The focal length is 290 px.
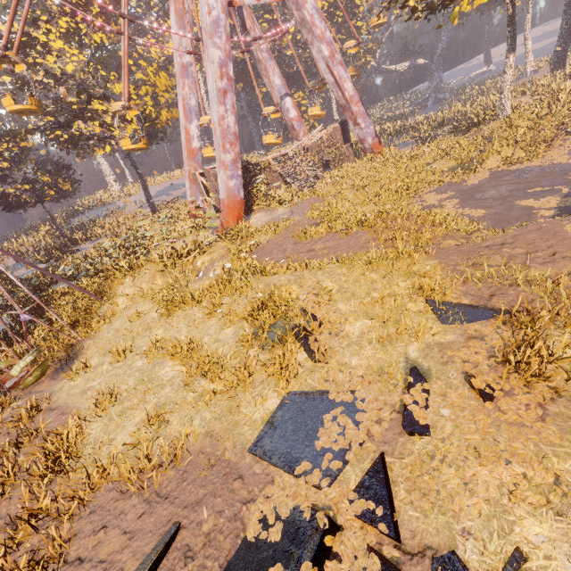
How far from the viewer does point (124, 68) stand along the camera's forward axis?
1848 cm

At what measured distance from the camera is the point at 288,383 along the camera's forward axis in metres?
5.99

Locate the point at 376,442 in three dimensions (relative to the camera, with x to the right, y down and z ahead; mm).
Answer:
(1441, 2468, 4500)

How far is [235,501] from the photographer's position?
435 cm

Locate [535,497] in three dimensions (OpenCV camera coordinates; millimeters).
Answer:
(2811, 2380, 3207)

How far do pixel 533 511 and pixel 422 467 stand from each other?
44.9 inches

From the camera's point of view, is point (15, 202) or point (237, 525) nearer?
point (237, 525)

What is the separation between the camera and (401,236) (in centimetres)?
1013

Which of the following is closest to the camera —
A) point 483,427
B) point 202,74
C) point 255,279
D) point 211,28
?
point 483,427

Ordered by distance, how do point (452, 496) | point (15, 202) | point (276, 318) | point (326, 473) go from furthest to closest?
point (15, 202) → point (276, 318) → point (326, 473) → point (452, 496)

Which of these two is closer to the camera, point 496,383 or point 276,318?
point 496,383

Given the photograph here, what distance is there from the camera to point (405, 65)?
54.8 meters

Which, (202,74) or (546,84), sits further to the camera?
(202,74)

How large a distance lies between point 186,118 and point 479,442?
26.8 m

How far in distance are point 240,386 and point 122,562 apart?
10.3 ft

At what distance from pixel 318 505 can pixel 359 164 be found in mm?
25831

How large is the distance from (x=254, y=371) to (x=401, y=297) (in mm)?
3813

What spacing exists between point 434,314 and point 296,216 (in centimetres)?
1232

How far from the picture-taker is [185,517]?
14.4ft

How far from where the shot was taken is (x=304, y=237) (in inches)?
502

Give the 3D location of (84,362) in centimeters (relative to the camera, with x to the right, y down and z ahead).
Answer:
(-657, 252, 933)

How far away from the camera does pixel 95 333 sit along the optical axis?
11203mm

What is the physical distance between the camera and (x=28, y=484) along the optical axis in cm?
532
